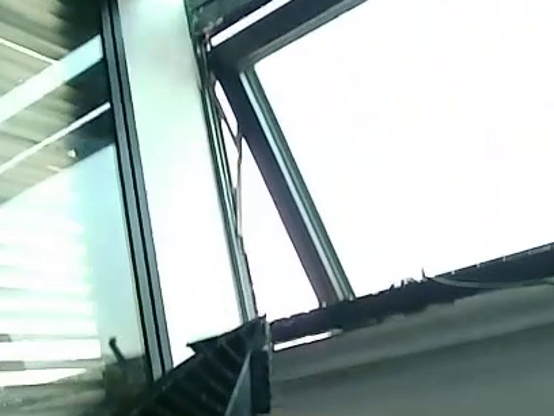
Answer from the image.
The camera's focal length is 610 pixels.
What's the z-distance of point <49, 413> from the camera? No need to be exact. Answer in a sentence.
Answer: From the look of it, point <49, 413> is 0.57 meters from the camera.
Okay, point <190, 148> versus point <531, 50>: which one's closer to the camera? Answer in a sentence.
Answer: In the comparison between point <190, 148> and point <531, 50>, the closer to the camera is point <531, 50>.
Tell me how far into the scene point <253, 21> sits, measured from the camera. No need to be exact. Answer in a sentence.
Answer: Seen from the camera, point <253, 21> lies at a depth of 0.79 meters.
Point <412, 0> and point <79, 46>: distance? No need to be exact. Answer in a sentence.
Answer: The distance from point <412, 0> to point <79, 46> is 0.38 meters.
